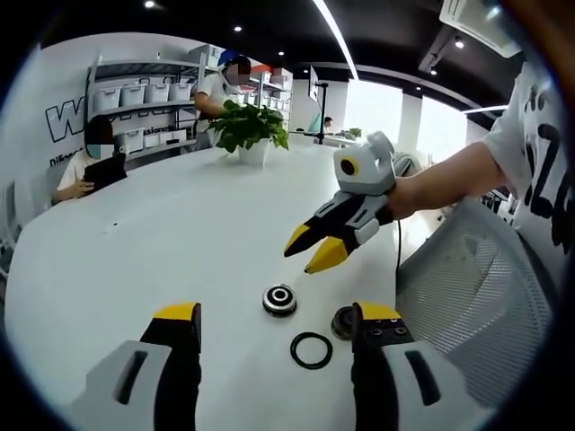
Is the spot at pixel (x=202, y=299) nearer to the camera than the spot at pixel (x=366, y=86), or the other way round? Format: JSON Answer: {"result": "spot at pixel (x=202, y=299)"}
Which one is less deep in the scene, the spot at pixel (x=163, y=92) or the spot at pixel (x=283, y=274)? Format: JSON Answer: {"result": "spot at pixel (x=283, y=274)"}
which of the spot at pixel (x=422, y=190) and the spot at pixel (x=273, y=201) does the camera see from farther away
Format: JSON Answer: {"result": "spot at pixel (x=273, y=201)"}
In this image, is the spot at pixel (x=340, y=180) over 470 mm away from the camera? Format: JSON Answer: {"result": false}
